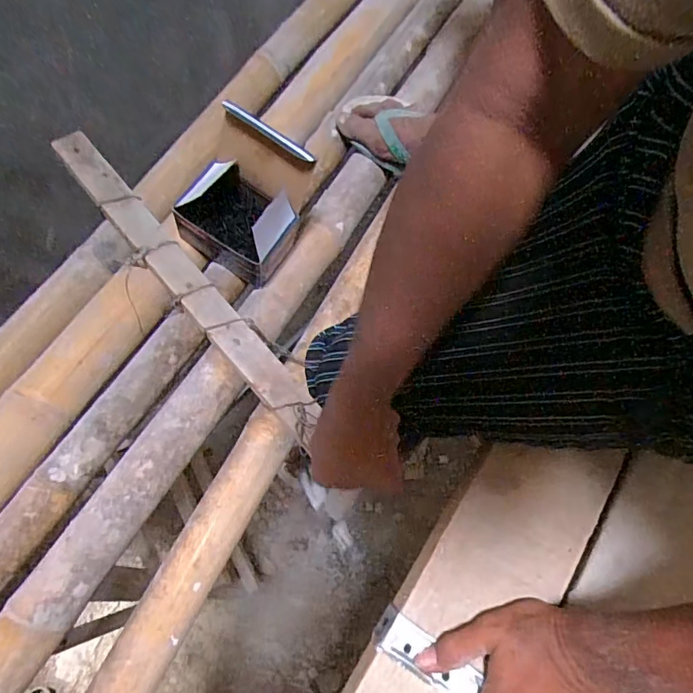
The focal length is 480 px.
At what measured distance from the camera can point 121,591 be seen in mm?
1013

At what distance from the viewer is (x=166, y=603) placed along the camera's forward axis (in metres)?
0.457

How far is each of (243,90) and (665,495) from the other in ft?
2.323

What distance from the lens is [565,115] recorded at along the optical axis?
9.79 inches

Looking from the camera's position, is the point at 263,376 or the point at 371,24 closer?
the point at 263,376

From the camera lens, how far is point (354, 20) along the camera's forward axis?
2.477 feet

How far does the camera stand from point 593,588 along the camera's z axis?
43.1 centimetres

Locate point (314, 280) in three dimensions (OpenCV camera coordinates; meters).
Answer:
(-0.040, -0.083, 0.606)

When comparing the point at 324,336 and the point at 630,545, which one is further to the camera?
the point at 324,336

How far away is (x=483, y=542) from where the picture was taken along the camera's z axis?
443mm

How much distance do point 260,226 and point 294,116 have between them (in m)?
0.291

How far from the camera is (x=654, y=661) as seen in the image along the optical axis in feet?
1.002

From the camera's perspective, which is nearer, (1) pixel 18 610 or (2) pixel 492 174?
(2) pixel 492 174

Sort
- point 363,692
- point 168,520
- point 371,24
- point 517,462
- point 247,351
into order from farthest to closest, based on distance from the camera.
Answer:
1. point 168,520
2. point 371,24
3. point 247,351
4. point 517,462
5. point 363,692

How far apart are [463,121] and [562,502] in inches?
14.28

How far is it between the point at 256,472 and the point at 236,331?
0.152 m

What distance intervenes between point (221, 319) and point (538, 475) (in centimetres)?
36.3

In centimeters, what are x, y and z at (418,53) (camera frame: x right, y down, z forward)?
(11.3, -45.9, 74.8)

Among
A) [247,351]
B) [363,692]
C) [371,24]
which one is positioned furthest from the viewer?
[371,24]

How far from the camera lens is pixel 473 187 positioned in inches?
11.27

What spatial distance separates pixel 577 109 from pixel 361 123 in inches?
16.96

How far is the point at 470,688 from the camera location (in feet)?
1.340

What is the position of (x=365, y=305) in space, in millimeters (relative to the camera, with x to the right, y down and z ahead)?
(14, -30, 343)
